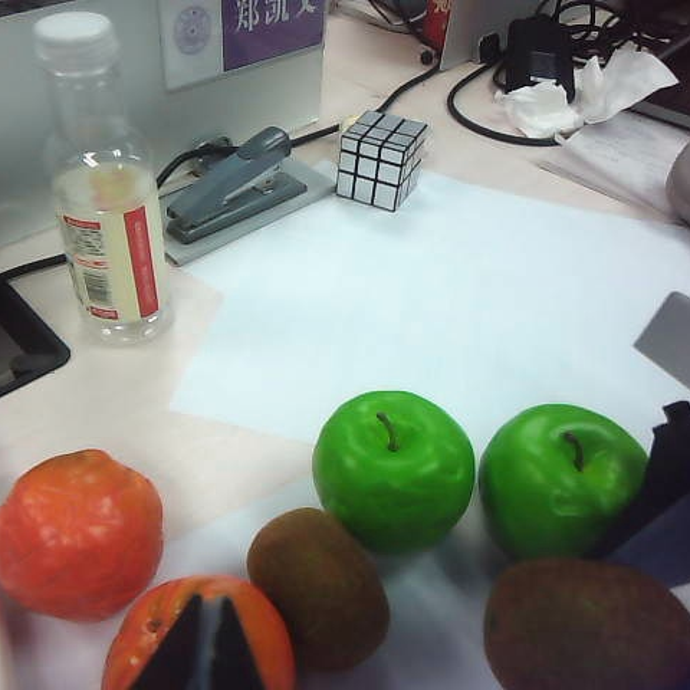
gripper tip distance to the kiwi at x=324, y=585	19.3cm
